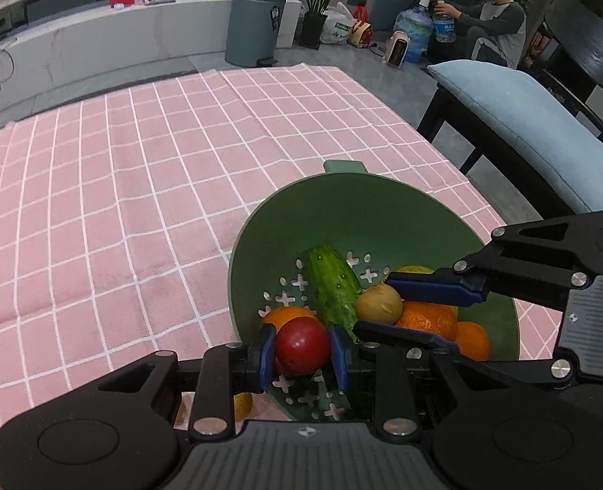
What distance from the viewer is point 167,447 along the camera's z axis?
0.048 meters

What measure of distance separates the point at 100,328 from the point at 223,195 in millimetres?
167

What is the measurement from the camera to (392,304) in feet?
0.537

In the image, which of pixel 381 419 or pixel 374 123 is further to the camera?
pixel 374 123

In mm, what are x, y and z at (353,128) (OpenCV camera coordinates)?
(72, -164, 425)

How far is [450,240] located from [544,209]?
403 millimetres

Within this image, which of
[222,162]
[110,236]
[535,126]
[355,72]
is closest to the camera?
[110,236]

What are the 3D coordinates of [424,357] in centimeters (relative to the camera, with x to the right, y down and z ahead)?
(4.2, 3.8, 10.0)

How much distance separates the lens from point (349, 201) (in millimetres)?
244

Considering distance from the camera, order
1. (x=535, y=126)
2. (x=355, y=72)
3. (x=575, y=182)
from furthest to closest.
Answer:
(x=355, y=72)
(x=535, y=126)
(x=575, y=182)

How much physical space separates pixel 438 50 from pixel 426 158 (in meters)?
2.202

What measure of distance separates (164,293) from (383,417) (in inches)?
8.26

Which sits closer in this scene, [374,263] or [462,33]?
[374,263]

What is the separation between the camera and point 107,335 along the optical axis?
0.200 metres

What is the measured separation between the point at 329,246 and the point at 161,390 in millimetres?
191

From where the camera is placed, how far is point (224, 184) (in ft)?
1.020

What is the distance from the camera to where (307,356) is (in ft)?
0.461

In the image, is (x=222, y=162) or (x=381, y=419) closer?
(x=381, y=419)

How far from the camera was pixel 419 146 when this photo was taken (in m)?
0.440

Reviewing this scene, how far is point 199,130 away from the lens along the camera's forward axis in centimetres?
35.7

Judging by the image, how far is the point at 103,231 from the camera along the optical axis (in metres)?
0.250

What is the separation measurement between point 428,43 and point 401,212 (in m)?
2.389

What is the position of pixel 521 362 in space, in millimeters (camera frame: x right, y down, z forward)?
(78, 41, 88)
